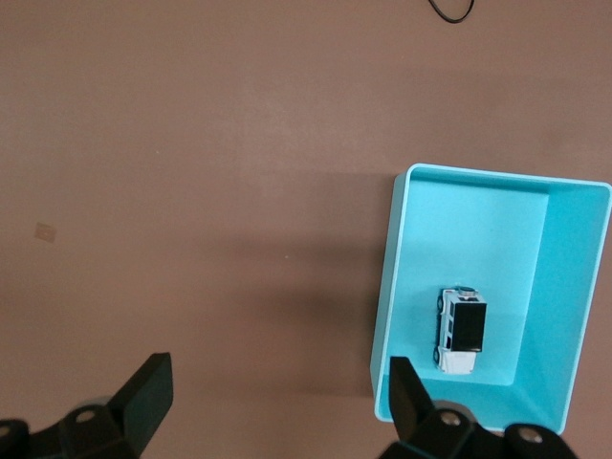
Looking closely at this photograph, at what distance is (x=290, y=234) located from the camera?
531mm

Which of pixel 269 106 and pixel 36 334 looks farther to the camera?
pixel 36 334

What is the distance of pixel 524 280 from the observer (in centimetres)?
53.9

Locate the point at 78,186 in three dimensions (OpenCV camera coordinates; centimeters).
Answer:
(-32.7, -6.3, 52.3)

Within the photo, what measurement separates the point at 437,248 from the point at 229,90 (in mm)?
366

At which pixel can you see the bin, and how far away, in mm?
(387, 286), 473 mm

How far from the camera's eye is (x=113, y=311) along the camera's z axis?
54.7 cm

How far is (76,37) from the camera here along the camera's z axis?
49.6cm

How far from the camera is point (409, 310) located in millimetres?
545

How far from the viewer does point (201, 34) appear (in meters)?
0.495

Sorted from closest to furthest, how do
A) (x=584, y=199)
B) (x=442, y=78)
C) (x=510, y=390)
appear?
(x=584, y=199) → (x=442, y=78) → (x=510, y=390)

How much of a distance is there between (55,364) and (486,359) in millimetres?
654

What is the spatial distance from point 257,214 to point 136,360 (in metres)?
0.292

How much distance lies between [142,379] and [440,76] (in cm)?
51.4

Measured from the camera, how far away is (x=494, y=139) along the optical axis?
51.1cm

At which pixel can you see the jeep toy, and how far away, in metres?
(461, 330), 0.498 metres

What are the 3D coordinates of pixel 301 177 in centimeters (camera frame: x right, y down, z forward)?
(-0.9, -7.5, 52.0)

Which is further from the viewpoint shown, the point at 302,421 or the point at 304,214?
the point at 302,421

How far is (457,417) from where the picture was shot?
0.104 metres
